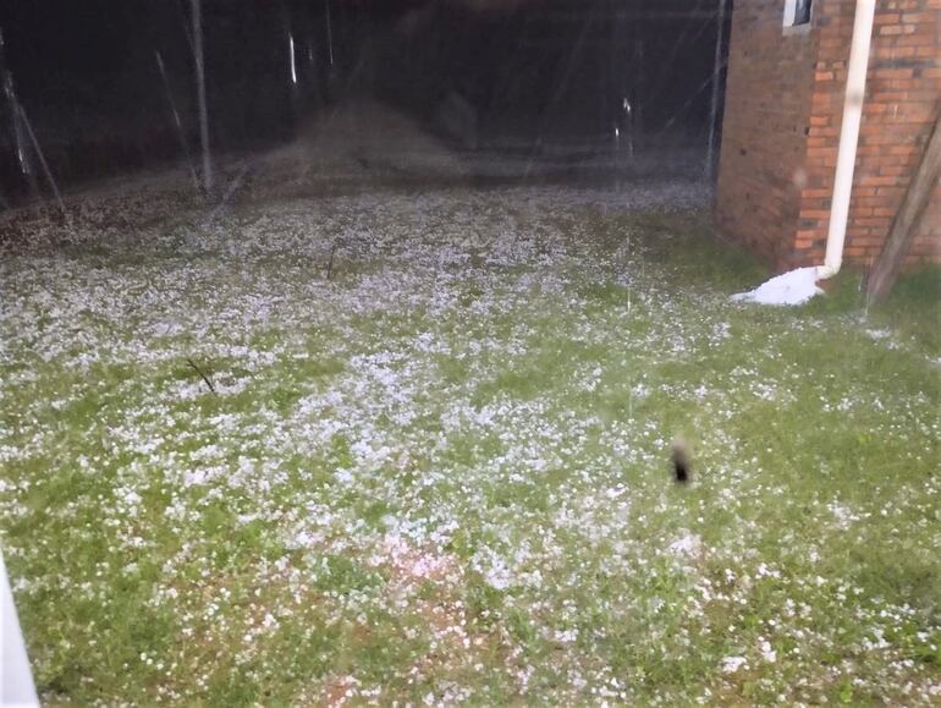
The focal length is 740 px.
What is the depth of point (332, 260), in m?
6.723
